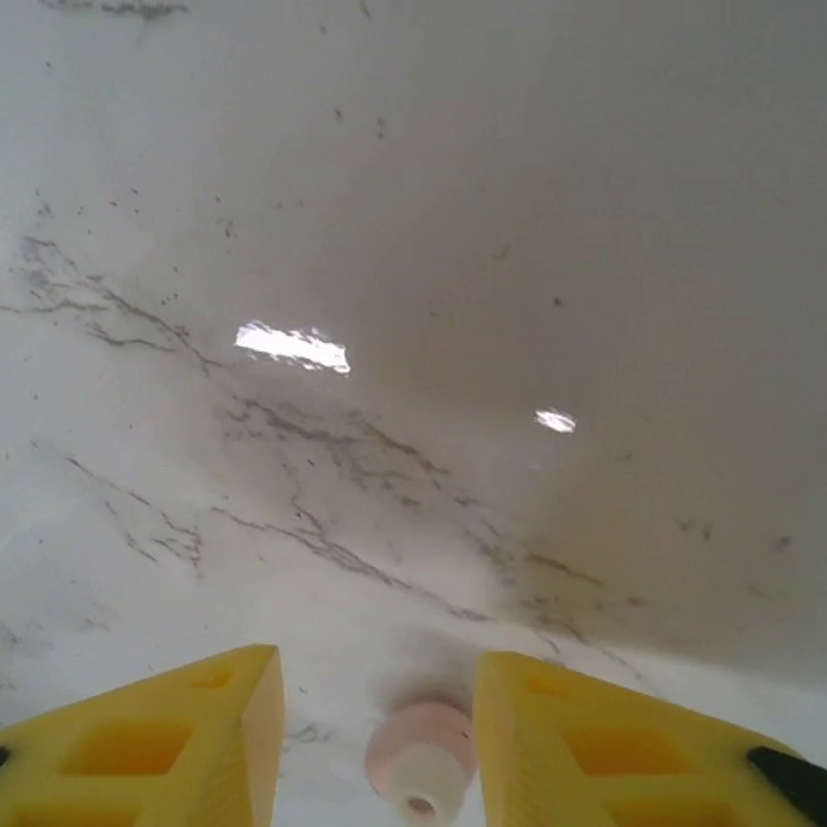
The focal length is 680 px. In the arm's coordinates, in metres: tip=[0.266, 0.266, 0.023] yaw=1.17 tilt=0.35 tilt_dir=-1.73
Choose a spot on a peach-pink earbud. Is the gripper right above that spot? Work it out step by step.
Peach-pink earbud: pixel (419, 769)
Where the gripper would land: (411, 601)
Offset right in the image ≈ 0.006 m
Offset up in the image ≈ -0.022 m
Image right, in the arm's axes = (cos(yaw), sin(yaw)) = (cos(1.17), sin(1.17)) = (0.390, 0.921)
Image up, in the arm's axes = (-sin(yaw), cos(yaw)) = (-0.921, 0.390)
Move = offset right × image right + offset up × image up = 0.006 × (0.390, 0.921) + (-0.022) × (-0.921, 0.390) = (0.023, -0.003) m
Goal = tip + move = (0.266, 0.266) + (0.023, -0.003) = (0.289, 0.263) m
Distance to move = √(0.023² + (-0.003)²) = 0.023 m
Lined up (within 0.02 m)? 0.023 ≥ 0.02, so no
